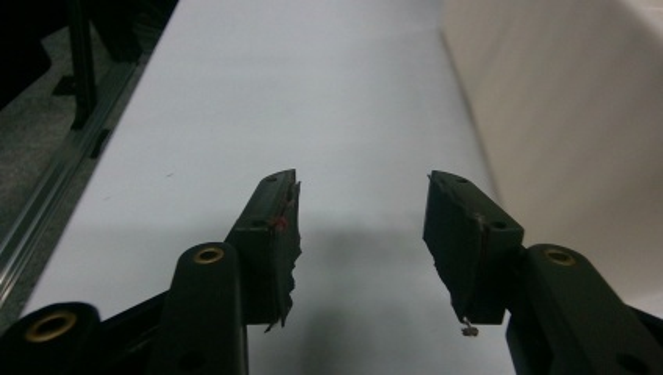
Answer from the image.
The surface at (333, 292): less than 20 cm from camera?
Yes.
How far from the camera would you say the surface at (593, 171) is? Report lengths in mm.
110
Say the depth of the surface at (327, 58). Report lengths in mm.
228
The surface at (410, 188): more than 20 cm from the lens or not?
No.
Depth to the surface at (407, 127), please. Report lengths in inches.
7.6
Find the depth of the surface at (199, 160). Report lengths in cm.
17.2
